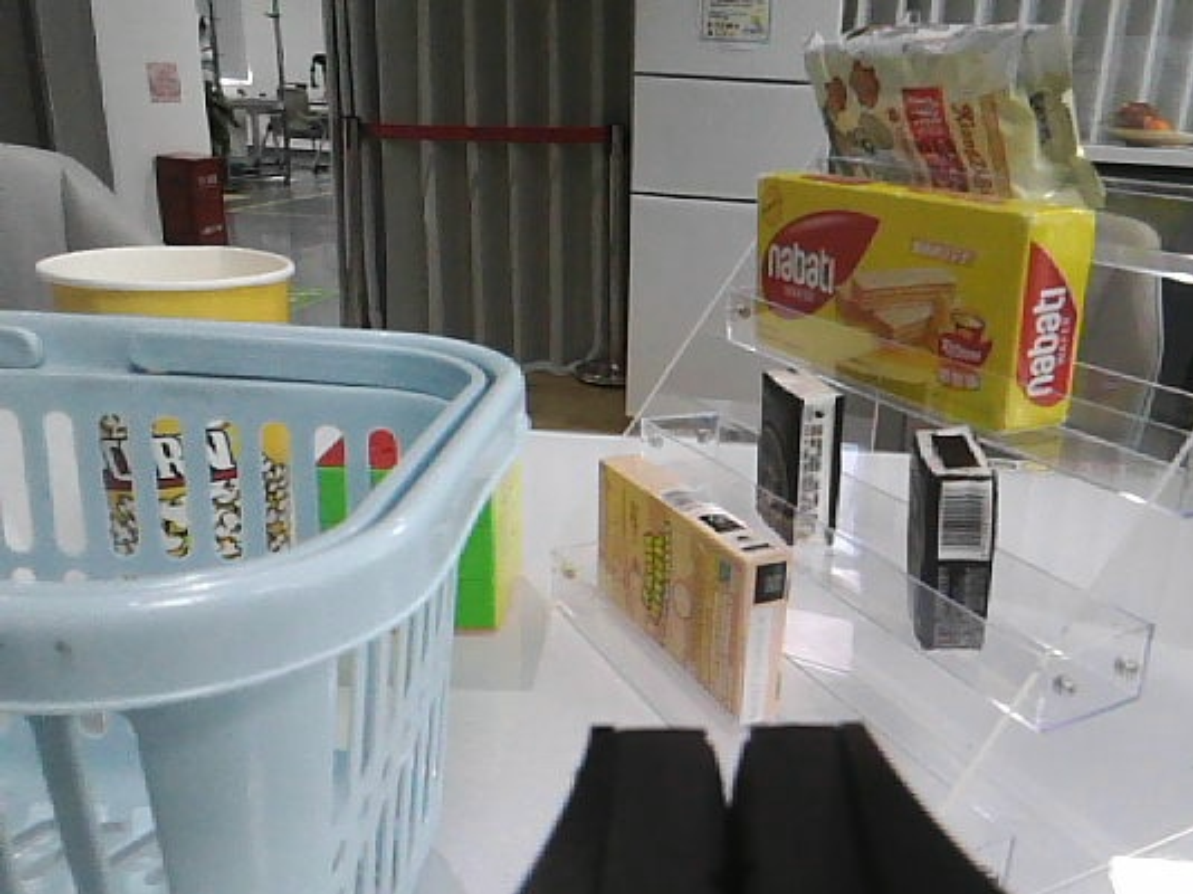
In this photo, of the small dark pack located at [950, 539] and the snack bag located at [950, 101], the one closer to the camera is the small dark pack.
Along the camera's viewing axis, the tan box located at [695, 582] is 50.8 centimetres out.
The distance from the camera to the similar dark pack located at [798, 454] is 49.9 centimetres.
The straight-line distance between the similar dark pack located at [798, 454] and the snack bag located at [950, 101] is 17.2 centimetres.
